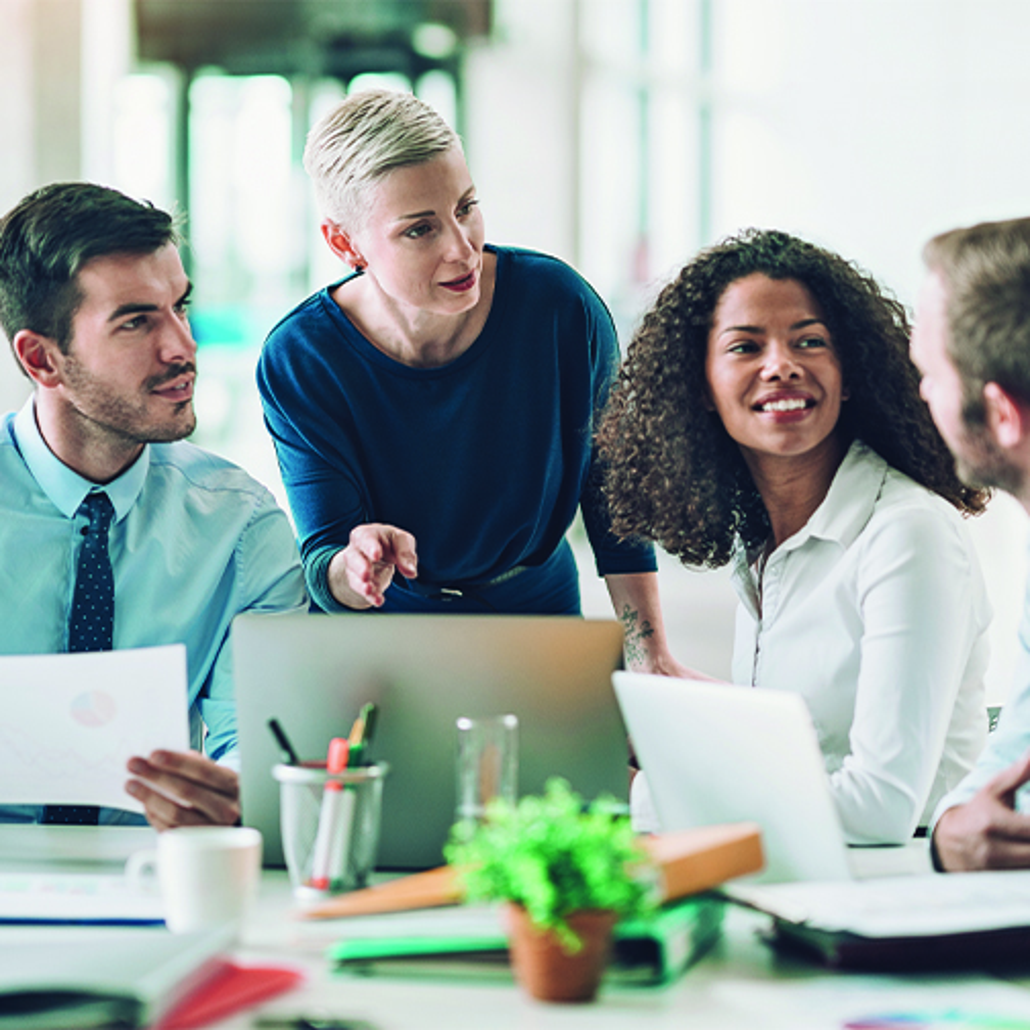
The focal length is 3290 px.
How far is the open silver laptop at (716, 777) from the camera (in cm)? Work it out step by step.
Edge pixels: (613, 675), (849, 876)
Real span across the view ≈ 27.0 cm
Span in the image = sqrt((849 - 613)^2 + (876 - 675)^2) = 310 px
Distance = focal length * real span / span in the image = 3290 * 27.0 / 310 = 286.5 cm
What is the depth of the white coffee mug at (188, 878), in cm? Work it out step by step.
Edge pixels: (126, 874), (260, 874)
Real span across the view ≈ 11.6 cm
Span in the image = 260 - 126 = 134 px
Distance = focal length * real span / span in the image = 3290 * 11.6 / 134 = 284.8 cm
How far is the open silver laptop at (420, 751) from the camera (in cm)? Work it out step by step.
Edge pixels: (237, 737), (626, 742)
Real span across the view ≈ 35.6 cm
Span in the image = sqrt((626 - 237)^2 + (742 - 737)^2) = 389 px
Distance = focal length * real span / span in the image = 3290 * 35.6 / 389 = 301.1 cm
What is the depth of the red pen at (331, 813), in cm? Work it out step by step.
Edge pixels: (340, 737), (320, 889)
Real span across the view ≈ 13.7 cm
Span in the image = sqrt((340 - 320)^2 + (889 - 737)^2) = 153 px
Distance = focal length * real span / span in the image = 3290 * 13.7 / 153 = 294.6 cm
